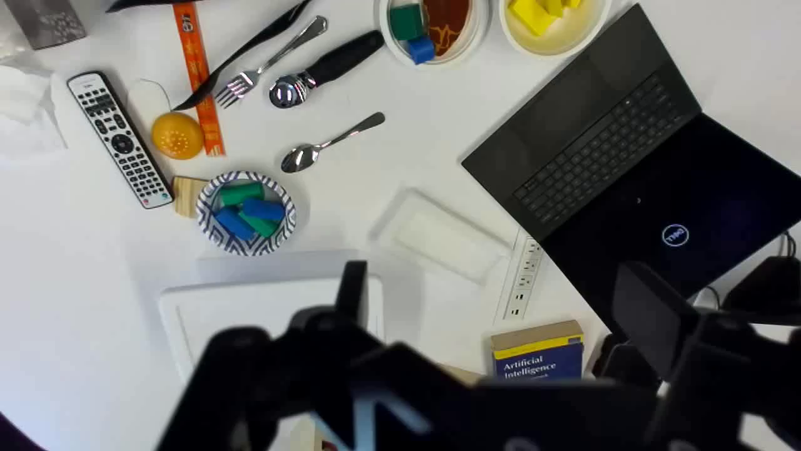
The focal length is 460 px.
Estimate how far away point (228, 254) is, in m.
0.800
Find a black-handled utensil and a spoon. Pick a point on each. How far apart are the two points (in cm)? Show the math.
Black-handled utensil: at (290, 89), depth ~ 64.8 cm
Spoon: at (304, 154), depth ~ 72.7 cm
Offset across the image ~ 7.9 cm
Depth offset = 72.7 - 64.8 = 7.9 cm
Distance = sqrt(offset across the image**2 + depth offset**2) = sqrt(7.9**2 + 7.9**2) = 11.2 cm
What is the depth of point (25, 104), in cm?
63.3
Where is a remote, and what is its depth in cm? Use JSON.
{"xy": [92, 93], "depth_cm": 62.5}
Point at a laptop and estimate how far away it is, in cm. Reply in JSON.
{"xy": [627, 180], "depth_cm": 81.6}
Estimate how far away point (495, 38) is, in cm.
67.7
